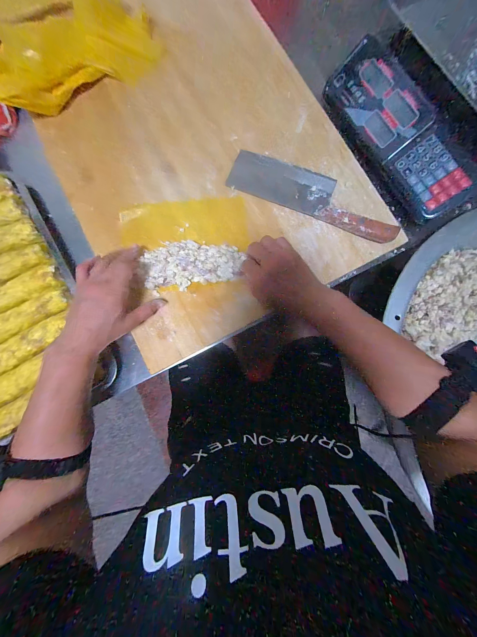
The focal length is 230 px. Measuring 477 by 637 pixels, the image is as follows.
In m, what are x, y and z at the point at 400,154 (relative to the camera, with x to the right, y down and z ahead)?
(0.277, -0.279, 0.387)

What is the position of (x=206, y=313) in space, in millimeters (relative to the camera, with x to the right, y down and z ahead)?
(-52, -9, 370)

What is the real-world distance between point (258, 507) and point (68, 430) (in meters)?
0.242

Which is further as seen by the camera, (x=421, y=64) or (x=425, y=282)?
(x=425, y=282)

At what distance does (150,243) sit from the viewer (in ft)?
1.250

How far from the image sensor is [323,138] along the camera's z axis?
41.2 centimetres

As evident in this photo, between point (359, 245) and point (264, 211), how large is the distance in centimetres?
17.2

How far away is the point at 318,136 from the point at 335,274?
0.259 meters

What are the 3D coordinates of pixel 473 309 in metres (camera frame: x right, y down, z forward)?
(0.472, -0.018, 0.456)

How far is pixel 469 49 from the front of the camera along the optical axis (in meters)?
0.360

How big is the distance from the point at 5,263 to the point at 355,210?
1.918ft

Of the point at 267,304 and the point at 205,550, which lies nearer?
the point at 205,550

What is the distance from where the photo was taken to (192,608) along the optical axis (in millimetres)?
148

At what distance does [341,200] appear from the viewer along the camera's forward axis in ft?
1.325

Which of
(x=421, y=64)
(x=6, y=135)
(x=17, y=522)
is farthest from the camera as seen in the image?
(x=6, y=135)

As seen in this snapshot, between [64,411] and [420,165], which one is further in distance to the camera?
[420,165]

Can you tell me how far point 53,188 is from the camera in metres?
0.432

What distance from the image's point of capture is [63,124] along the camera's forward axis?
390 mm

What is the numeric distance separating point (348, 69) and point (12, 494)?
773 mm

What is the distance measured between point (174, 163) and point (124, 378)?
1.238ft

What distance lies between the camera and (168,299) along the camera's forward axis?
36.8cm

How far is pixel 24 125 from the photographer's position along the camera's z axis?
43.3 centimetres

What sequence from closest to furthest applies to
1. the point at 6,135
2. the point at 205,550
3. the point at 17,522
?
the point at 205,550
the point at 17,522
the point at 6,135
